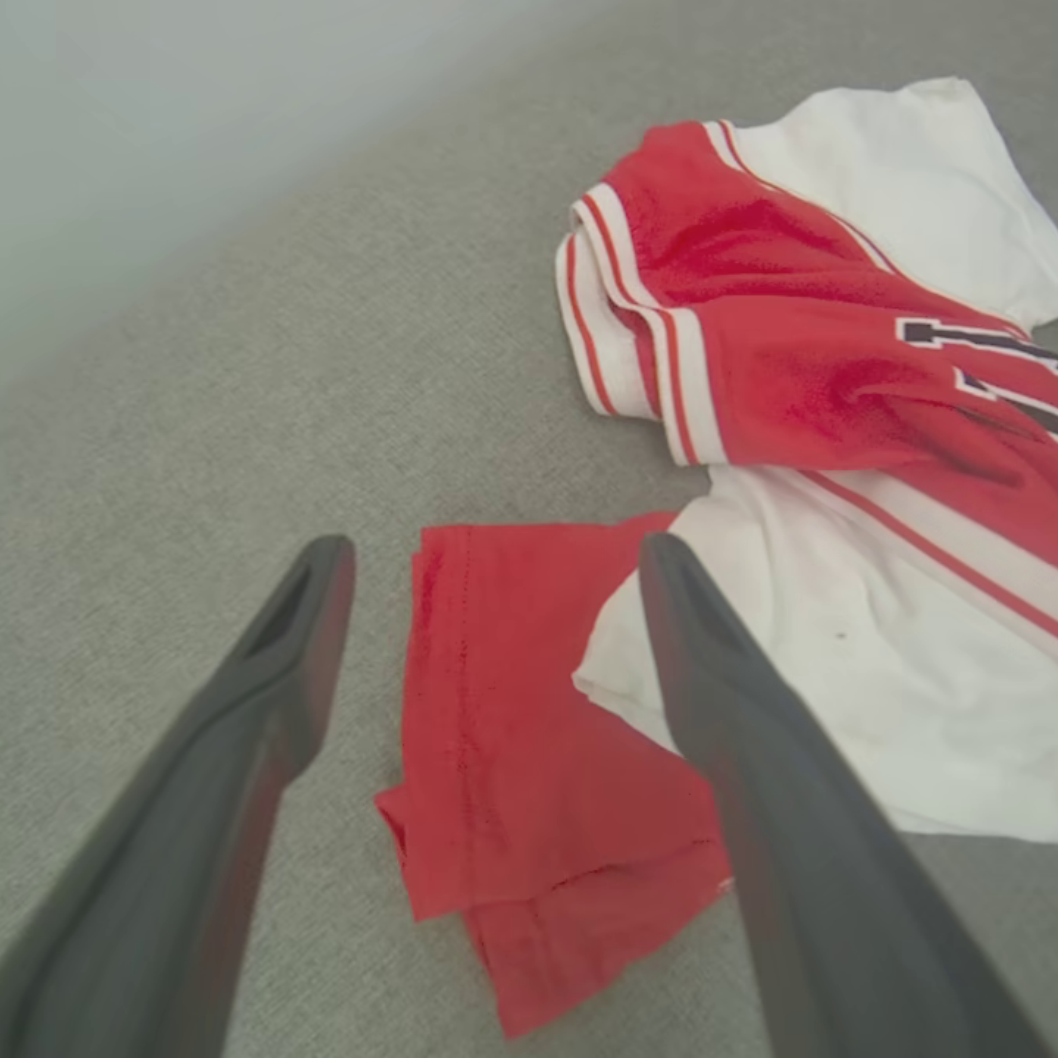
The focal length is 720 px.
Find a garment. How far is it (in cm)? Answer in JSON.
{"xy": [816, 262], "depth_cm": 26.5}
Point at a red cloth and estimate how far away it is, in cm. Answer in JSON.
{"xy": [548, 817], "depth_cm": 20.2}
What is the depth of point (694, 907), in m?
0.21
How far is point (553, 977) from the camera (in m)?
0.20
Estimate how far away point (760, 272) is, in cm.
26.5
